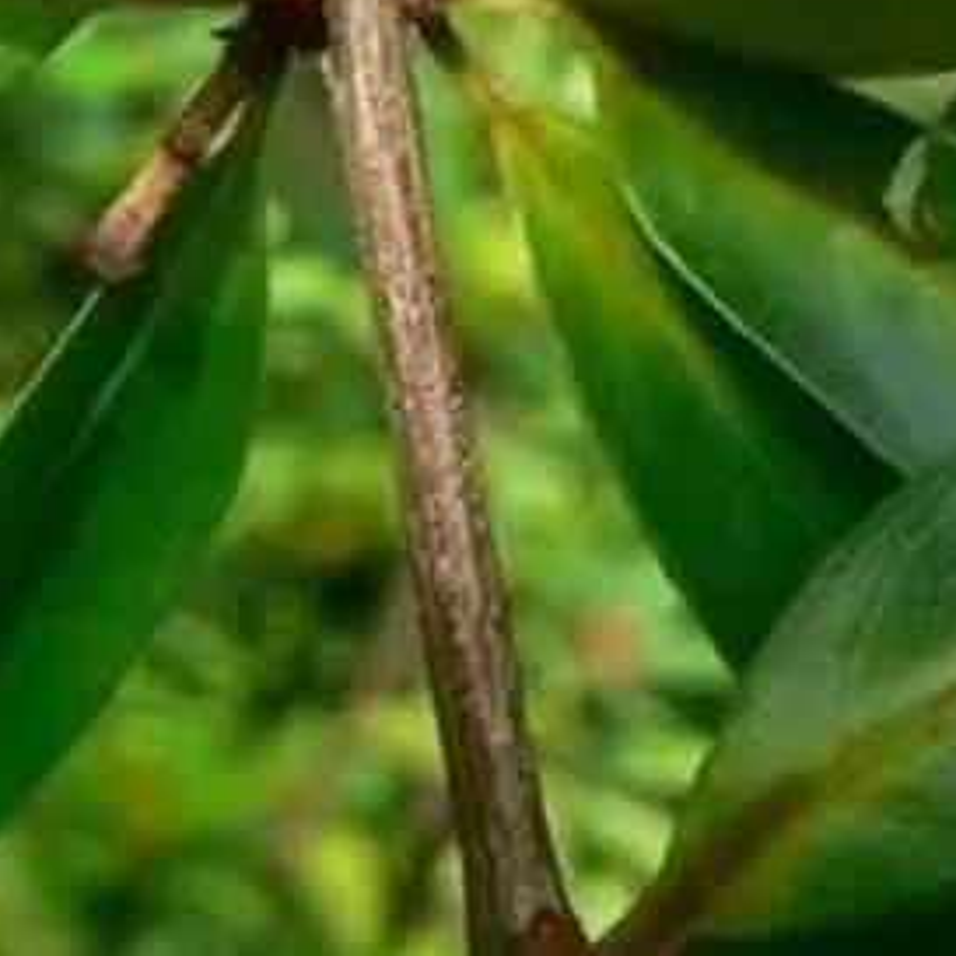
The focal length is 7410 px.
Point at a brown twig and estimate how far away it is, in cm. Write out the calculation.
Location: (183, 152)
Opposite edges: (96, 274), (274, 26)
Size in pixels = √((274 − 96)² + (274 − 26)²) = 305 px
True size ≈ 1.7 cm
Depth = focal length × true size / size in pixels = 7410 × 1.7 / 305 = 41.3 cm
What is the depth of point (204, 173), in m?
0.425
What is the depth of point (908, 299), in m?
0.422
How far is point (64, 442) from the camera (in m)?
0.424
